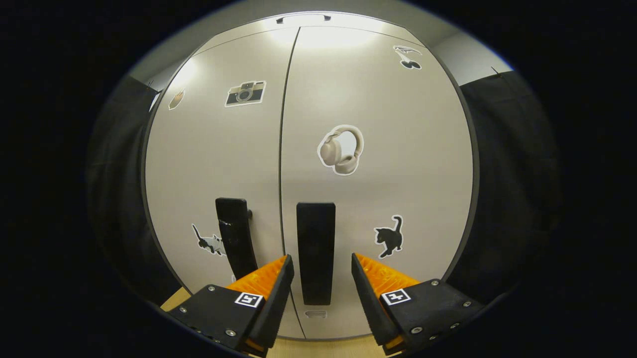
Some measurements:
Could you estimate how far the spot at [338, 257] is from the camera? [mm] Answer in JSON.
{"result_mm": 165}
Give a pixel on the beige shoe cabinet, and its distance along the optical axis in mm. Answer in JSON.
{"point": [378, 124], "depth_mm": 156}
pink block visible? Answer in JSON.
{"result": false}
